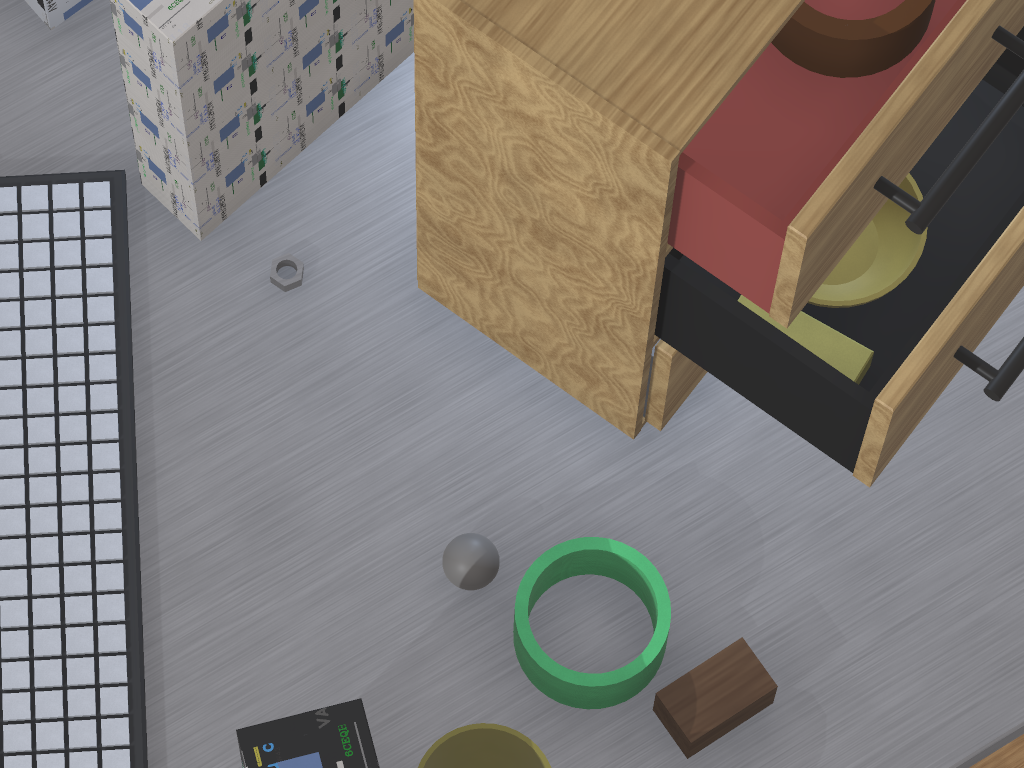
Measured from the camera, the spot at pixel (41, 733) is 2.31 metres away.
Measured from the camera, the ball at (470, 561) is 2.34 metres away.
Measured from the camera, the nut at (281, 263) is 2.43 metres away.
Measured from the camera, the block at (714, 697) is 2.31 metres away.
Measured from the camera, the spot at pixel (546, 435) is 2.40 metres away.
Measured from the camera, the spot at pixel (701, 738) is 2.31 metres away.
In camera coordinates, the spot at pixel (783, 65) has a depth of 2.18 metres.
